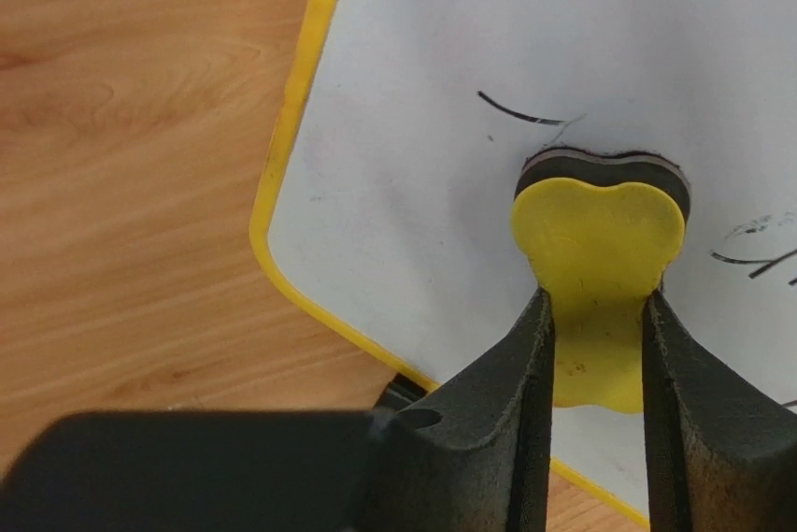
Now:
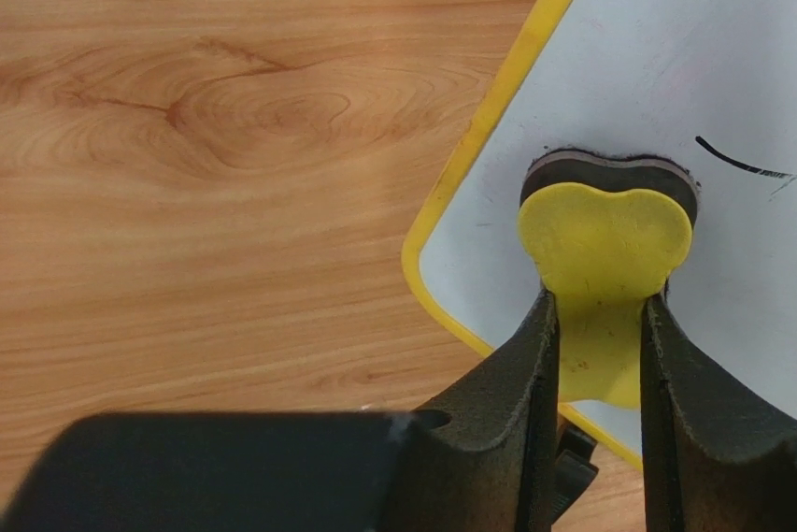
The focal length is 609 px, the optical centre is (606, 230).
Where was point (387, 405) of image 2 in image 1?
[205, 402]
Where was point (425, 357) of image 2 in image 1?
[236, 347]
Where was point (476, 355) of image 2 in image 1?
[292, 337]
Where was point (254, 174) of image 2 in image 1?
[7, 181]
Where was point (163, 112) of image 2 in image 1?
out of view
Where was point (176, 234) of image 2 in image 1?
out of view
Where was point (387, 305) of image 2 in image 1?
[186, 299]
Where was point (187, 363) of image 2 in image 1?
out of view
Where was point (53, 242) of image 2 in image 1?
out of view
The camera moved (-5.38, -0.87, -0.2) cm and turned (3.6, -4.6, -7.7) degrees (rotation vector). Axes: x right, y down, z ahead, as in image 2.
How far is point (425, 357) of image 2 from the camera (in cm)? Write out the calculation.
In image 1: (236, 347)
Lens distortion: small
With the camera's turn undone = (236, 347) rotated by (-3.6, 4.6, 7.7) degrees = (282, 335)
Disparity in x = 282 - 425 = -143 px
Pixels from centre = 282 - 606 = -324 px
Depth = (focal length * move right - pixels from centre * move ahead) / disparity = (609 * (-5.38) - (-324) * (-0.2)) / (-143) = (-3276.42 - 64.8) / (-143) = -3341.22 / (-143) = 23.4 cm
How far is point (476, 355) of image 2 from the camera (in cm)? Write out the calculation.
In image 1: (292, 337)
Lens distortion: small
With the camera's turn undone = (292, 337) rotated by (-3.6, 4.6, 7.7) degrees = (335, 333)
Disparity in x = 335 - 476 = -141 px
Pixels from centre = 335 - 606 = -271 px
Depth = (focal length * move right - pixels from centre * move ahead) / disparity = (609 * (-5.38) - (-271) * (-0.2)) / (-141) = (-3276.42 - 54.2) / (-141) = -3330.62 / (-141) = 23.6 cm
